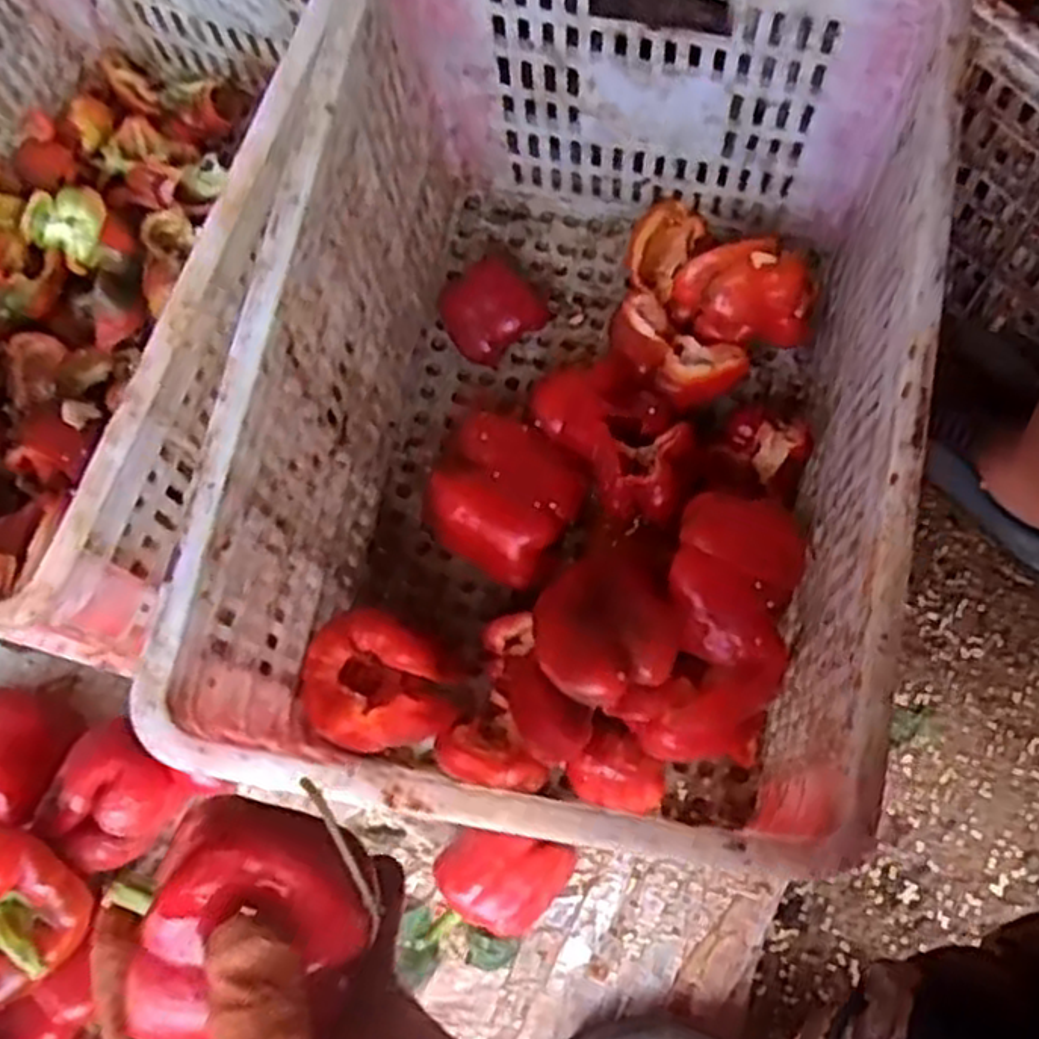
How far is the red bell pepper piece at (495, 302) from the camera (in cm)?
82.3
